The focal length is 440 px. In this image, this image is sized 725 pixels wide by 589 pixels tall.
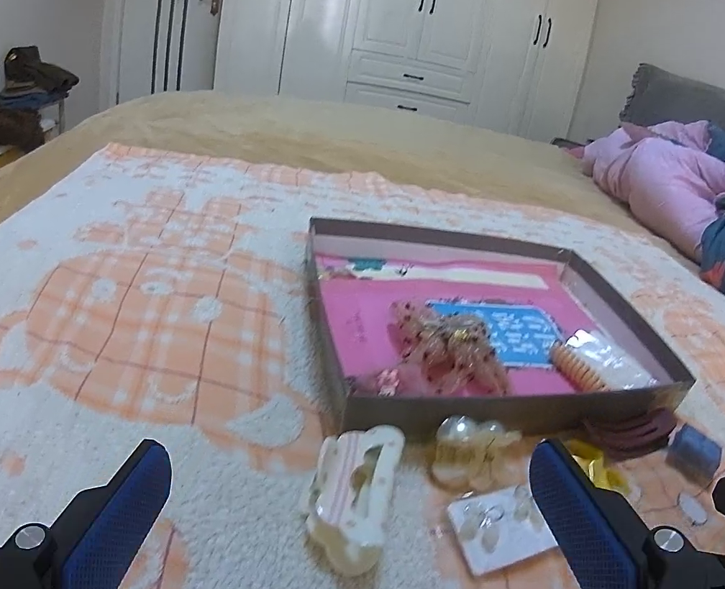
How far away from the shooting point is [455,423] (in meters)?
0.22

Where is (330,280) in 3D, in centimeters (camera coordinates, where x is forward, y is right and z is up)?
(38.3, -2.8, 1.3)

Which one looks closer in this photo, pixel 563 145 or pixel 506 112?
pixel 563 145

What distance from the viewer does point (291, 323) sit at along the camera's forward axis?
32.0 centimetres

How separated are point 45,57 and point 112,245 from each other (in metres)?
2.52

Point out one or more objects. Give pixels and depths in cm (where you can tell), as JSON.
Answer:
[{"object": "orange-and-white blanket", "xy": [96, 326], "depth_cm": 27.0}, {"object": "clear pearl clip", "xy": [467, 445]}, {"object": "earring card", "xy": [500, 525], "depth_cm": 18.5}, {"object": "shallow brown box", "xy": [628, 398], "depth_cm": 26.6}, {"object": "small blue box", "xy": [692, 449], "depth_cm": 24.0}, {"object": "pink bow clip", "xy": [445, 344], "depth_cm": 28.8}]

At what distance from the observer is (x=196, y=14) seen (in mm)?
2499

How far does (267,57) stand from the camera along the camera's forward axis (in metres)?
2.33

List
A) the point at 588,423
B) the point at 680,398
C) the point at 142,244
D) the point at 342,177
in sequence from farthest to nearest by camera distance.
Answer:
1. the point at 342,177
2. the point at 142,244
3. the point at 680,398
4. the point at 588,423

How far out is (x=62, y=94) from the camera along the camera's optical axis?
5.465 ft

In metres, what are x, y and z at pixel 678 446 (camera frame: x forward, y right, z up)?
(0.248, 0.232, -0.105)

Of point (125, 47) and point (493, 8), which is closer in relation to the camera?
point (493, 8)

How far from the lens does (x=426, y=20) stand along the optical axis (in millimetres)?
2315

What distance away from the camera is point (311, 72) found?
2421mm

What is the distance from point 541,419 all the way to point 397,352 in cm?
11.2

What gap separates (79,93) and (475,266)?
3.10m

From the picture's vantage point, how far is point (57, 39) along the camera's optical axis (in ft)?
6.11

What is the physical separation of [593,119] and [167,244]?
2945 millimetres
